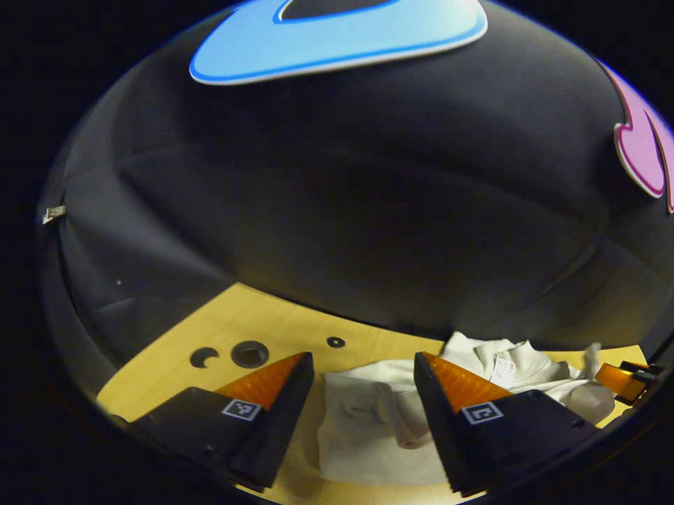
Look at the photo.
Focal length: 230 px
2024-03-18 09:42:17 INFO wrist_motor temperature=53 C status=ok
- Camera-to-spot at (249, 353) range?
- ~24.5 centimetres.
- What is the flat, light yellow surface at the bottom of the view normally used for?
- Setting things on to work
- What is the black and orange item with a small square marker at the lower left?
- It is one of the gripper's fingers.
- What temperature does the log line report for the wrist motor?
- 53 C
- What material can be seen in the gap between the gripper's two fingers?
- White cloth
- Of the surface at (200, 179) and the surface at (250, 314), which is a longer way from the camera?
- The surface at (250, 314).
